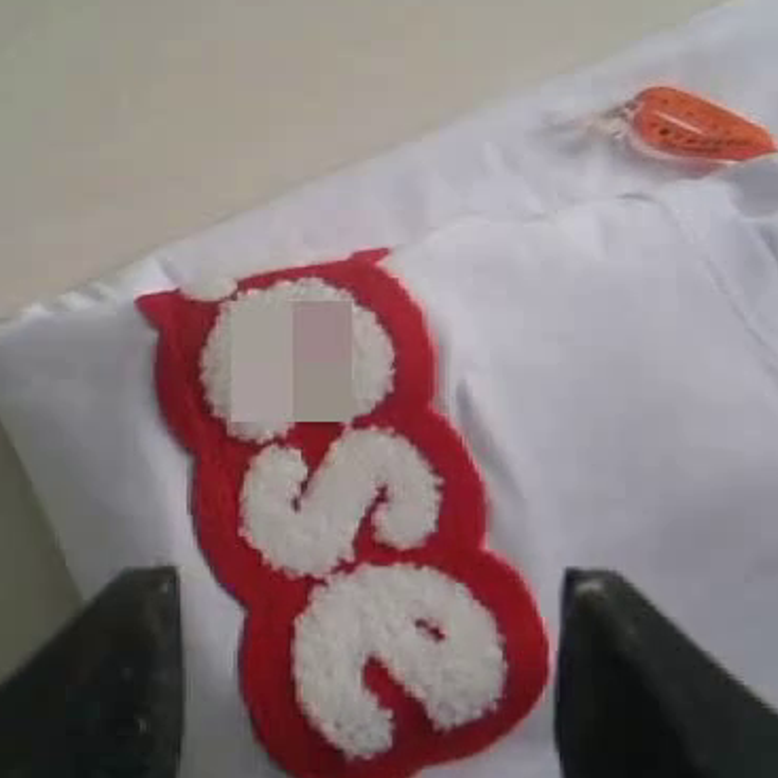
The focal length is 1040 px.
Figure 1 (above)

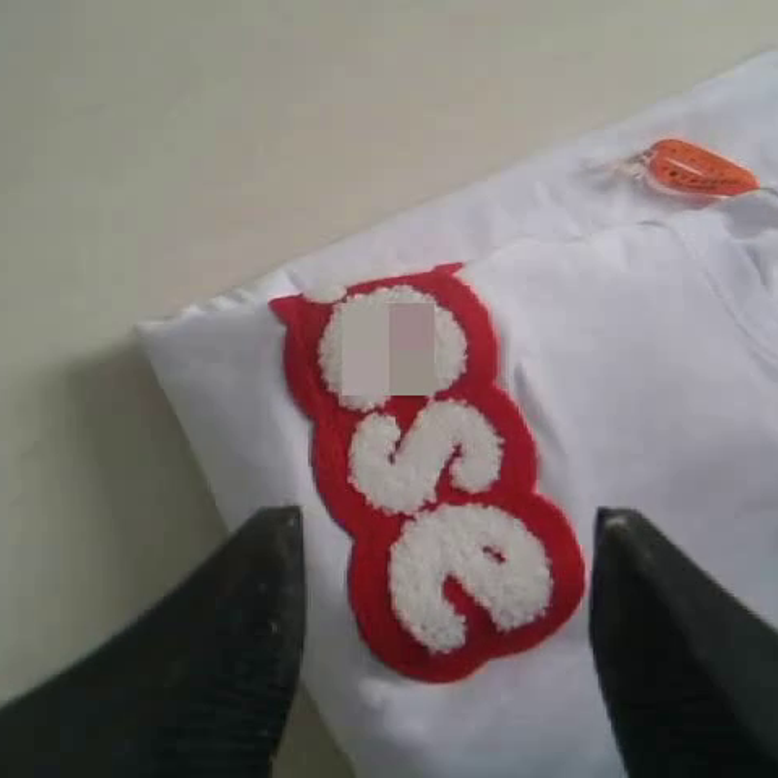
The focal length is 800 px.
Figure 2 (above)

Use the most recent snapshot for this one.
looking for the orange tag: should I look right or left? right
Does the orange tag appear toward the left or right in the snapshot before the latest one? right
